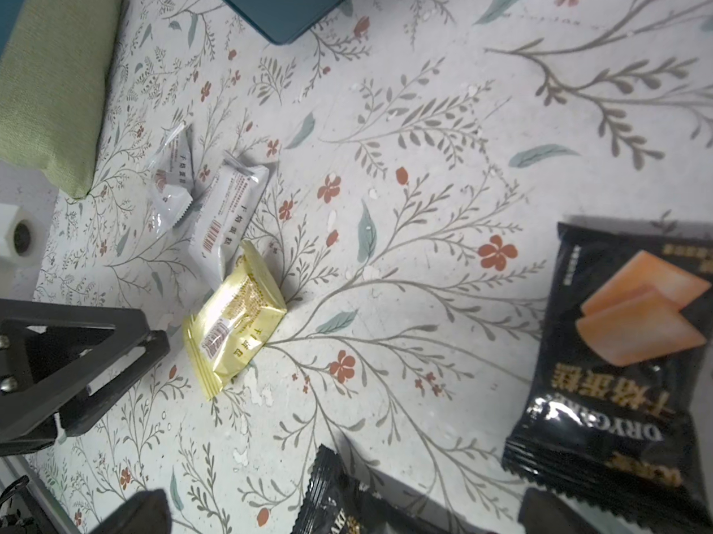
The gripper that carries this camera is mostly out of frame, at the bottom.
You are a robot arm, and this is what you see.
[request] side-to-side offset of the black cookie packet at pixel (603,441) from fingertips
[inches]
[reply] 3.0 inches right
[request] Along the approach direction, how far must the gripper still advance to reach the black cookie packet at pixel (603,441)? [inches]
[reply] roughly 0.8 inches
